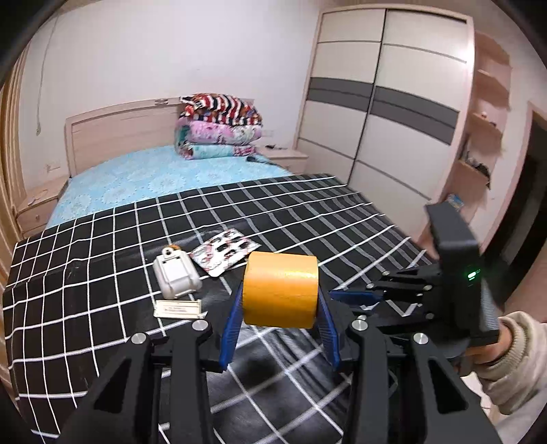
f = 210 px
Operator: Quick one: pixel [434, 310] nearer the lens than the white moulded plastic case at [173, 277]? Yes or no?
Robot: Yes.
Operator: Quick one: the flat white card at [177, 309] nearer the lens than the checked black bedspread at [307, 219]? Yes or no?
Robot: Yes.
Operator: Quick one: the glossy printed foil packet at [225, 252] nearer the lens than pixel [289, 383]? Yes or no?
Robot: No.
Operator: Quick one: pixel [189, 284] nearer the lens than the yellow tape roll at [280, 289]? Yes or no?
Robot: No.
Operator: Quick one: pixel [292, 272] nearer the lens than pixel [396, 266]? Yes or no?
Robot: Yes.
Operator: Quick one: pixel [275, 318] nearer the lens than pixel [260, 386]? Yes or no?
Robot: Yes.
